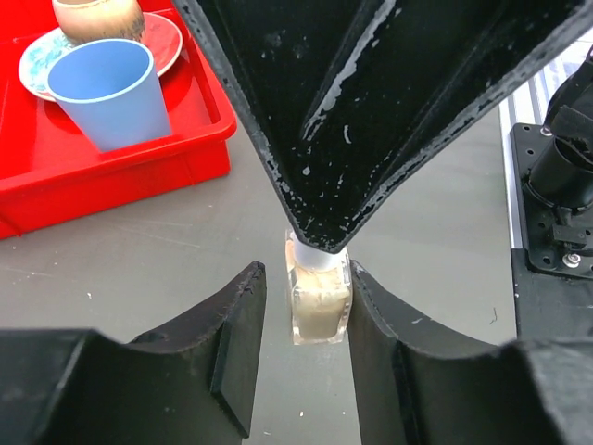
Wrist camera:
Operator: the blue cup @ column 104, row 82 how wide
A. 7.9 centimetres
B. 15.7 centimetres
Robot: A
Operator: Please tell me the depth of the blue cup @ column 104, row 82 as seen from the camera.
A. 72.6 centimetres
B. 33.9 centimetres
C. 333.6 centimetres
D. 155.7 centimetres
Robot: B
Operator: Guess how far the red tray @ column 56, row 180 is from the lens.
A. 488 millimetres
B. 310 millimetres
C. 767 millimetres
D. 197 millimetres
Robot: B
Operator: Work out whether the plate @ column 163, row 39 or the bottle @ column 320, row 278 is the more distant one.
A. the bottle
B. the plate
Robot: B
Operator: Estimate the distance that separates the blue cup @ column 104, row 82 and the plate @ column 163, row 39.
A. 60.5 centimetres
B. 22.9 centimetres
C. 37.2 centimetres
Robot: B
